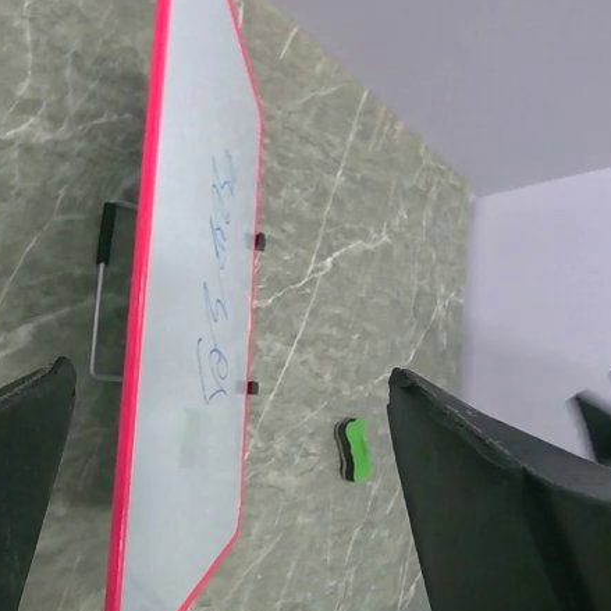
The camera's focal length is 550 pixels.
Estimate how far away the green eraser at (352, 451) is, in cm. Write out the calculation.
Actual size ≈ 7.6 cm
Opposite edges: (348, 418), (357, 480)
Size in pixels = √((357 - 348)² + (480 - 418)²) = 63 px
Distance from the camera = focal length × actual size / size in pixels = 550 × 7.6 / 63 = 66.3 cm
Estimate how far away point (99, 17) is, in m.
0.472
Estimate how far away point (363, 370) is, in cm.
70.7
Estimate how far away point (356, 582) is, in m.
0.667
